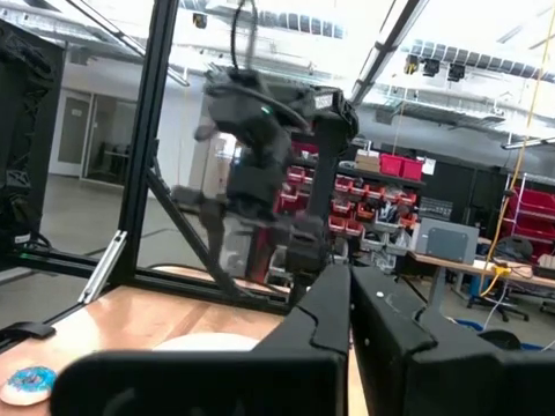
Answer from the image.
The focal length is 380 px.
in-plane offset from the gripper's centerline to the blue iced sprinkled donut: Left 12 inches and down 10 inches
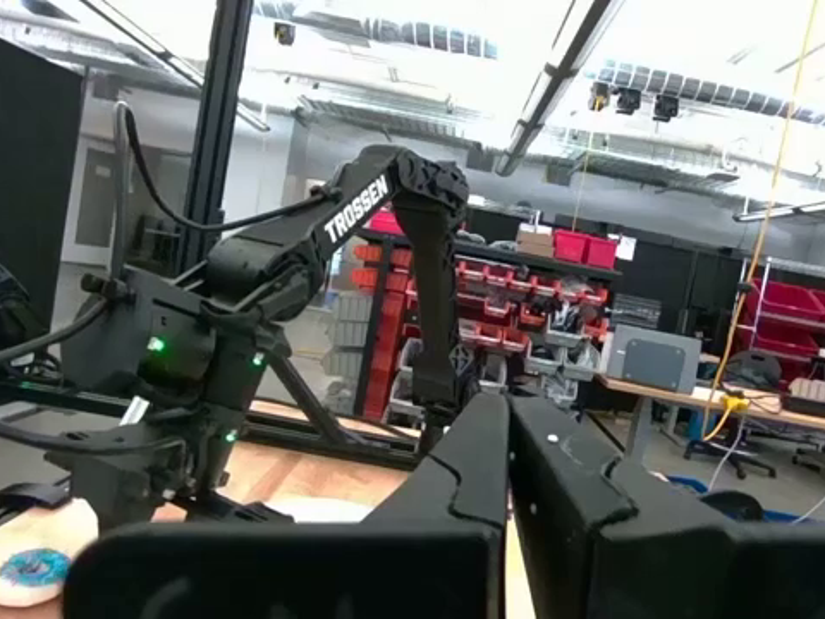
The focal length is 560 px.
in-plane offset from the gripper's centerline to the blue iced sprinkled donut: Left 12 inches and down 10 inches
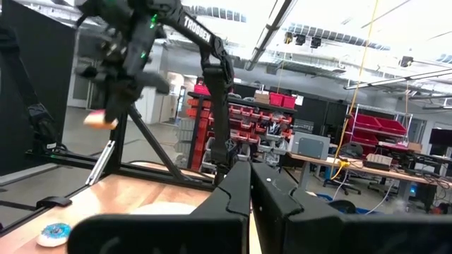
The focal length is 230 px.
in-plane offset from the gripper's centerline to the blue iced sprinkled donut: Left 12 inches and down 10 inches
